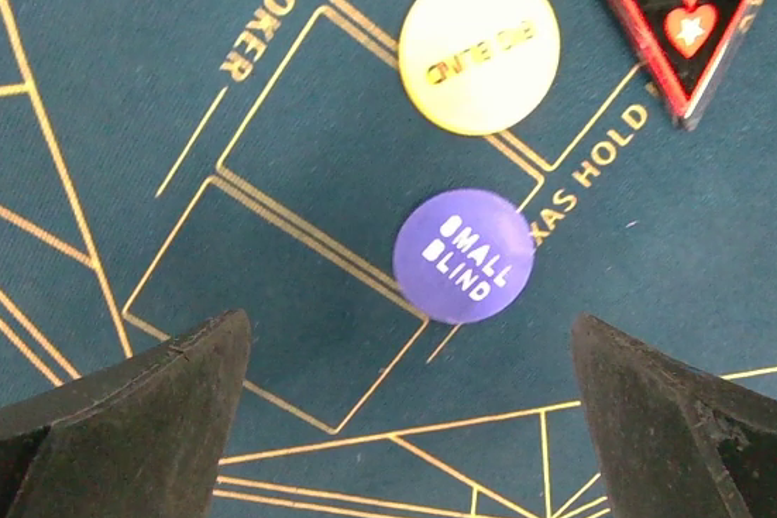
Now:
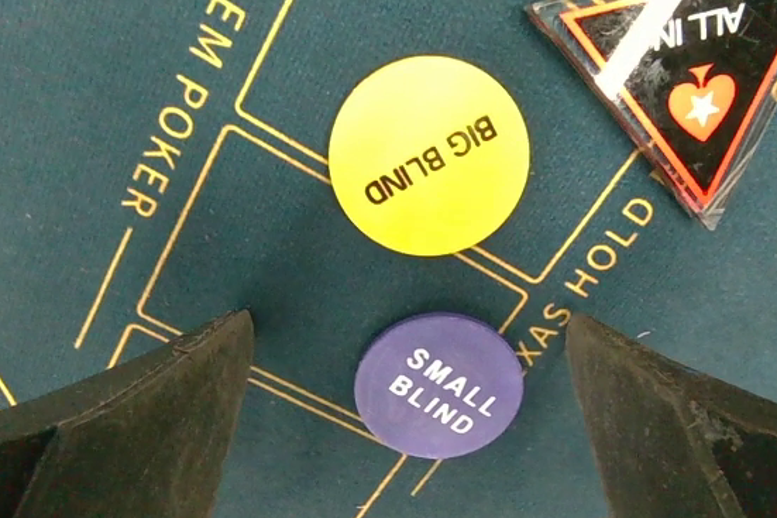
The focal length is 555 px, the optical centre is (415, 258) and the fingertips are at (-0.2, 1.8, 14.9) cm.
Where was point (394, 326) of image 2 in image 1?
[432, 197]
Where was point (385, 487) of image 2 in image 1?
[406, 351]
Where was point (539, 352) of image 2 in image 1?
[547, 233]
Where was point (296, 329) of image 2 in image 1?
[351, 193]
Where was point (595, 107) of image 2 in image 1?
[611, 25]
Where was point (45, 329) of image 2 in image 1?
[133, 175]
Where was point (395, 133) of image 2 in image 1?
[455, 26]
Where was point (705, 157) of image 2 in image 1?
[690, 70]
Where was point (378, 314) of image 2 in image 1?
[421, 185]
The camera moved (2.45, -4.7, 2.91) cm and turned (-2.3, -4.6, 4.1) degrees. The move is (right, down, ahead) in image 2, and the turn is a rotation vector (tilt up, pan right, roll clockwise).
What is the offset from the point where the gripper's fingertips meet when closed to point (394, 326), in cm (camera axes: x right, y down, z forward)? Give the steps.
In image 1: (432, 197)
Lens distortion: small
Corrected for the turn = (432, 197) rotated by (2.3, 4.6, -4.1) degrees = (472, 171)
Disparity in y = 171 − 326 = -155 px
Pixels from centre = 171 − 258 = -87 px
Depth = (focal length × move down − pixels from centre × move ahead) / disparity = (555 × (-4.7) − (-87) × 2.91) / (-155) = (-2608.5 − (-253.17)) / (-155) = -2355.33 / (-155) = 15.2 cm
Right of the camera = (x − centre x) × depth / focal length = (394 − 415) × 15.2 / 555 = -0.6 cm
Down from the camera = (y − centre y) × depth / focal length = (326 − 258) × 15.2 / 555 = 1.9 cm
From the fingertips = (right, down, depth) − fingertips = (-0.6, 1.9, 15.2) − (-0.2, 1.8, 14.9) = (-0.4, 0.1, 0.3) cm
Between the fingers? yes
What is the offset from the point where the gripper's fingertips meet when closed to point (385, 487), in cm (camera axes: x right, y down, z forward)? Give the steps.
In image 1: (406, 351)
Lens distortion: small
Corrected for the turn = (406, 351) rotated by (2.3, 4.6, -4.1) degrees = (456, 327)
Disparity in y = 327 − 487 = -160 px
Pixels from centre = 327 − 258 = 69 px
Depth = (focal length × move down − pixels from centre × move ahead) / disparity = (555 × (-4.7) − 69 × 2.91) / (-160) = (-2608.5 − 200.79) / (-160) = -2809.29 / (-160) = 17.6 cm
Right of the camera = (x − centre x) × depth / focal length = (385 − 415) × 17.6 / 555 = -1.0 cm
Down from the camera = (y − centre y) × depth / focal length = (487 − 258) × 17.6 / 555 = 7.3 cm
From the fingertips = (right, down, depth) − fingertips = (-1.0, 7.3, 17.6) − (-0.2, 1.8, 14.9) = (-0.8, 5.5, 2.7) cm
Between the fingers? no
